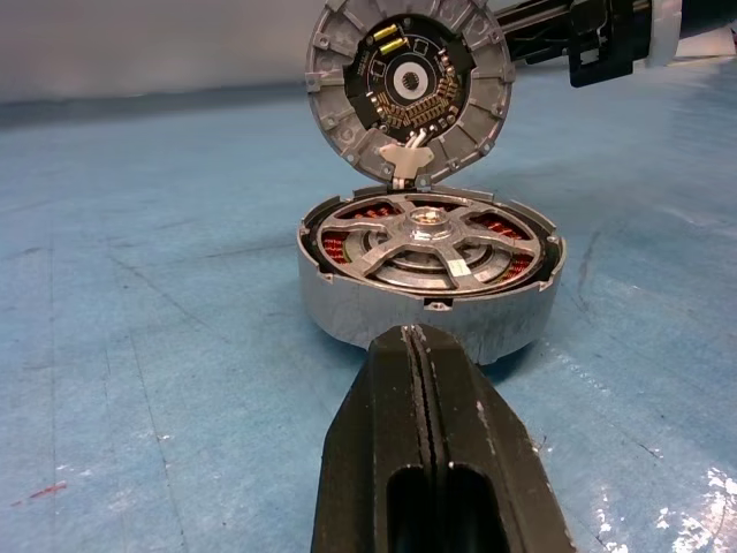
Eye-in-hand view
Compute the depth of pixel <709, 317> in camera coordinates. 0.184 m
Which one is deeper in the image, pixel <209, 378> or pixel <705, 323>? pixel <705, 323>
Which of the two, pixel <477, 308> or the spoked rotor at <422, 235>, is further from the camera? the spoked rotor at <422, 235>
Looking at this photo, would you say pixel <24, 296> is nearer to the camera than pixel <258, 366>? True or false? false
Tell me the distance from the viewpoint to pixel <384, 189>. 0.192 m
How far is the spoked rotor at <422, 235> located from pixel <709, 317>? 0.129 m
